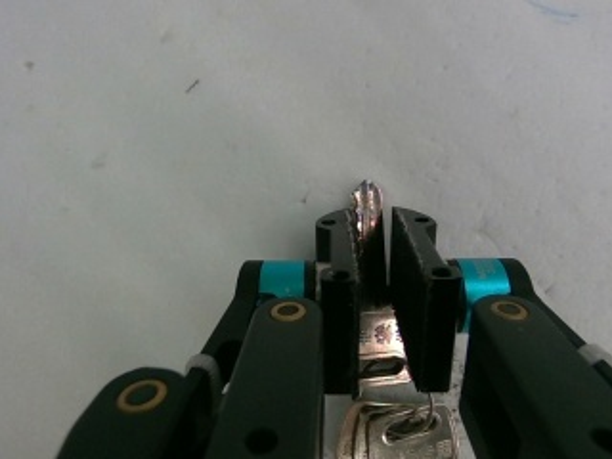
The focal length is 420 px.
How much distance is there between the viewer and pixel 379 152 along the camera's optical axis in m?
0.110

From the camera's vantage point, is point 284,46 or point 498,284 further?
point 284,46

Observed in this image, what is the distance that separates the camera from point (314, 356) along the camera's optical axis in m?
0.060

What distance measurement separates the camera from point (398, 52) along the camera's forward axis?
0.358 ft

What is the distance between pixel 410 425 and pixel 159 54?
11.2 centimetres

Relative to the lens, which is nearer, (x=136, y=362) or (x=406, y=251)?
(x=406, y=251)

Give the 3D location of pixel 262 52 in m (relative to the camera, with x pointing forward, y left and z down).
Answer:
(0.111, 0.011, -0.047)

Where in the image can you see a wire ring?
(431, 408)

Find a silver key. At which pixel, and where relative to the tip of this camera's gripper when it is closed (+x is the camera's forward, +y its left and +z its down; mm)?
(368, 205), offset (-8, -1, -15)

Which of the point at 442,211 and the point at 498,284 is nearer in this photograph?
the point at 498,284

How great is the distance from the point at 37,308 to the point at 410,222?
0.336 feet

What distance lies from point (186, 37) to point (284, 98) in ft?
0.101

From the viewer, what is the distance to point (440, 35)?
0.108m

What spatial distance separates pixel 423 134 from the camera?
10.9 cm

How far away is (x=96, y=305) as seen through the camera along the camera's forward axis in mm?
115

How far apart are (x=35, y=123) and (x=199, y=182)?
47mm

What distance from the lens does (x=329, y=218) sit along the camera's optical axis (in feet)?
0.298

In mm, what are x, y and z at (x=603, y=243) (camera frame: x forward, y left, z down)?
(107, -80, 4)

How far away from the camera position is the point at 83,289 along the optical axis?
116 millimetres
